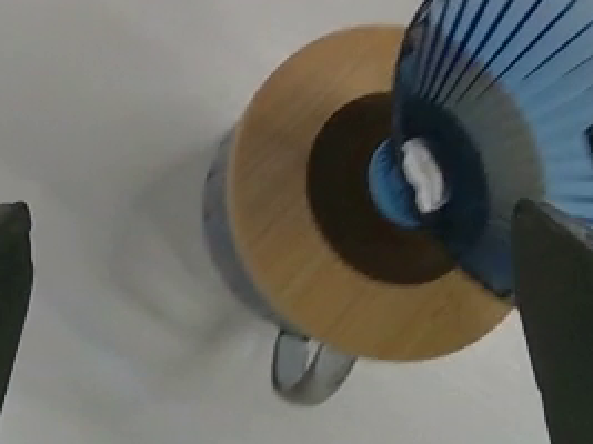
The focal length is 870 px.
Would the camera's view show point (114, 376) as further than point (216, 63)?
No

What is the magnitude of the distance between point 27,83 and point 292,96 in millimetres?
140

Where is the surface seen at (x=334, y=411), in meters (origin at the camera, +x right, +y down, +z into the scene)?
(0.017, 0.083, 0.400)

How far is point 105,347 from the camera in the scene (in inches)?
14.67

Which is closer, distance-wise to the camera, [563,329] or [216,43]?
[563,329]

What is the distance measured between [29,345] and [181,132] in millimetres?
112

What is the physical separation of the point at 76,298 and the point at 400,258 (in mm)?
148

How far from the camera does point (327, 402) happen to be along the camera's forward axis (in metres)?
0.40

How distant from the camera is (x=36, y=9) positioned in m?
0.38

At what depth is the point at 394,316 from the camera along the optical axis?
0.30 m

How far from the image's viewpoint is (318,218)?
29.4 centimetres

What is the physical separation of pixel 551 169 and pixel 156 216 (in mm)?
184

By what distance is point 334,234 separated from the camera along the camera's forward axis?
29.5cm

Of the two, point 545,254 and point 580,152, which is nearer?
point 545,254

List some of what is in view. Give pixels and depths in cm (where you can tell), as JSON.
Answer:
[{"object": "dripper", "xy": [540, 56], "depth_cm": 25.7}, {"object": "wooden ring", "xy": [292, 176]}]

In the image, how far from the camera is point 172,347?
0.38 meters

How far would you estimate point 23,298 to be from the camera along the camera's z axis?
14.9 cm

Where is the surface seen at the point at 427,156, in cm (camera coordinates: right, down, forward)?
(4.3, -2.2, 28.7)
